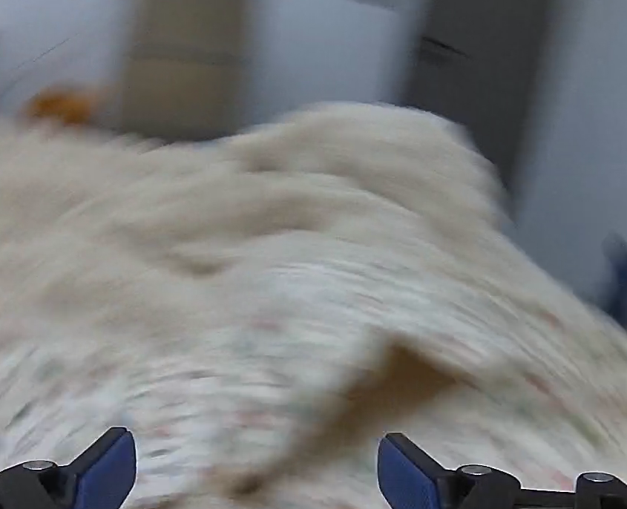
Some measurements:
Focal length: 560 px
- depth to the spot at <42, 191>: 0.80 meters.
- depth at the spot at <275, 58>: 1.99 meters.
- distance from camera to the spot at <117, 86>: 1.53 meters.
